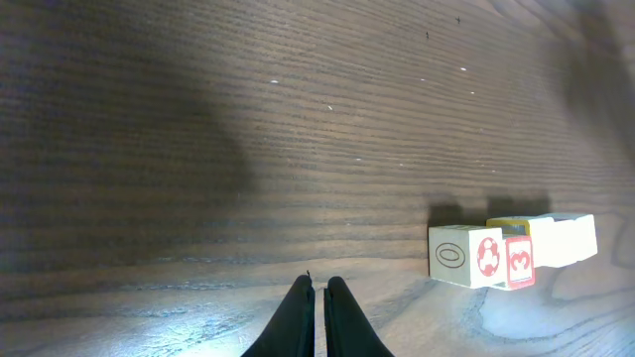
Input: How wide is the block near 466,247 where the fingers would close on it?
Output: 4.1 cm.
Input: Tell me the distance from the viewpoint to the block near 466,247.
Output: 17.1 cm.
